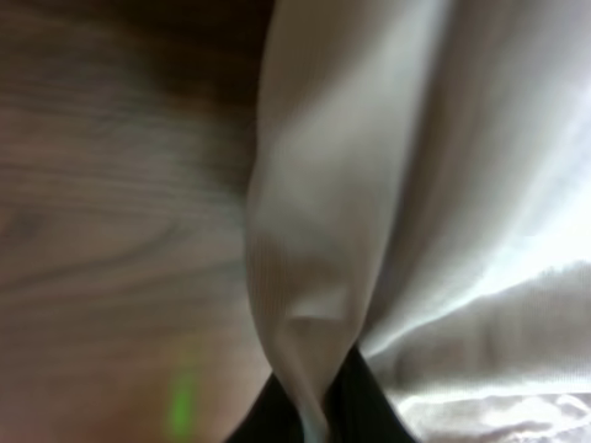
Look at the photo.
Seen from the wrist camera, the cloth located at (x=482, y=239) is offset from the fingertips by 3.7 cm right.
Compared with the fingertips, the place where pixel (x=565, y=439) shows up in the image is lower.
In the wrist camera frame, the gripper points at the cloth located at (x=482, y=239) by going up.
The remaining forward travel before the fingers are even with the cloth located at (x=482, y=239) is 1.2 cm.
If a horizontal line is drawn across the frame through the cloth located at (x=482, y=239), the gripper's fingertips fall below it.
